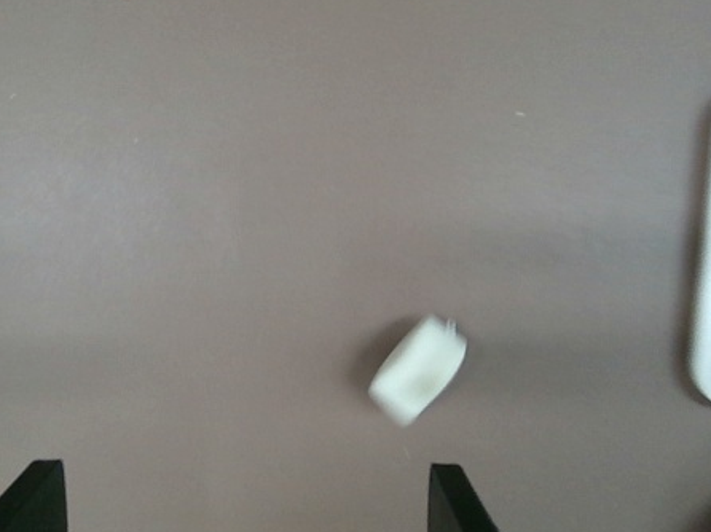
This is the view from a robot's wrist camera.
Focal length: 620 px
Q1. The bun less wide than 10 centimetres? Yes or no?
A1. Yes.

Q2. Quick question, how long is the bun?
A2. 7.8 centimetres.

